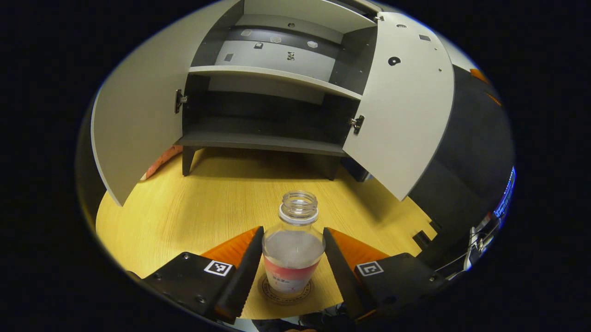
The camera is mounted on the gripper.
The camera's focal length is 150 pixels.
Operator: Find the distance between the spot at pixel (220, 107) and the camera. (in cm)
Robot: ~44.3 cm
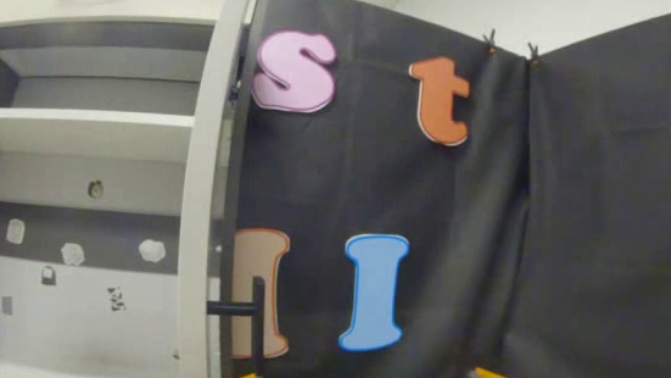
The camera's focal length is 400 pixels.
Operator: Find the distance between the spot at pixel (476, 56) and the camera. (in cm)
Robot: ~102.5 cm
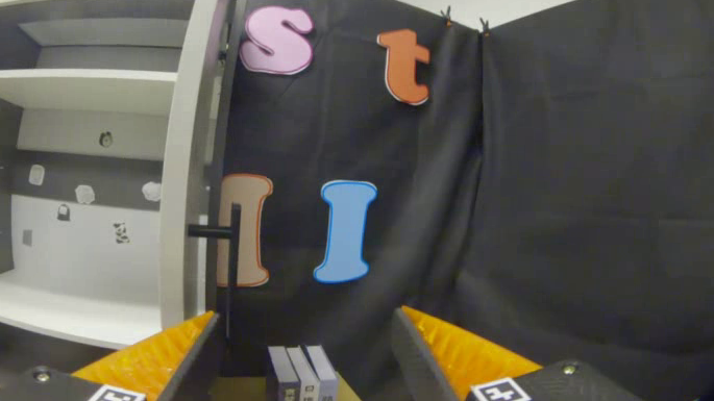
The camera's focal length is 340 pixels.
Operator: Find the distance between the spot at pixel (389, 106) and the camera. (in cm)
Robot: ~89.4 cm
